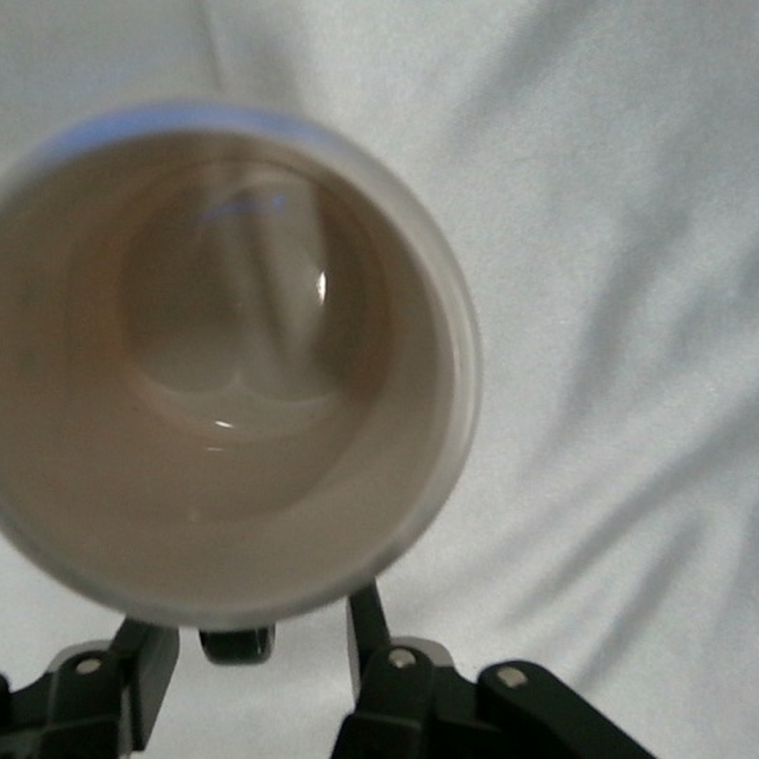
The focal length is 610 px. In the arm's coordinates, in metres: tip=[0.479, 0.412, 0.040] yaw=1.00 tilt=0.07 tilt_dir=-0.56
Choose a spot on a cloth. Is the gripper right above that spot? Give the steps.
Cloth: pixel (601, 154)
Spot straight below the gripper: (260, 604)
Gap right in the image ≈ 0.103 m
Gap up in the image ≈ 0.122 m
Image right, in the arm's axes = (cos(yaw), sin(yaw)) = (cos(1.00), sin(1.00)) = (0.540, 0.841)
Image up, in the arm's axes = (-sin(yaw), cos(yaw)) = (-0.841, 0.540)
Move = gap right × image right + gap up × image up = 0.103 × (0.540, 0.841) + 0.122 × (-0.841, 0.540) = (-0.047, 0.153) m
Goal = tip + move = (0.479, 0.412) + (-0.047, 0.153) = (0.432, 0.565) m
Distance to move = √((-0.047)² + 0.153²) = 0.160 m
Lined up (within 0.02 m)? 0.160 ≥ 0.02, so no
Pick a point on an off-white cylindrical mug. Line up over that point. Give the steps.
Off-white cylindrical mug: pixel (204, 354)
Spot straight below the gripper: (260, 604)
Gap right in the image ≈ -0.017 m
Gap up in the image ≈ 0.064 m
Image right, in the arm's axes = (cos(yaw), sin(yaw)) = (cos(1.00), sin(1.00)) = (0.540, 0.841)
Image up, in the arm's axes = (-sin(yaw), cos(yaw)) = (-0.841, 0.540)
Move = gap right × image right + gap up × image up = -0.017 × (0.540, 0.841) + 0.064 × (-0.841, 0.540) = (-0.063, 0.020) m
Goal = tip + move = (0.479, 0.412) + (-0.063, 0.020) = (0.416, 0.432) m
Distance to move = √((-0.063)² + 0.020²) = 0.066 m
Lined up to begin with (within 0.02 m)? 0.066 ≥ 0.02, so no
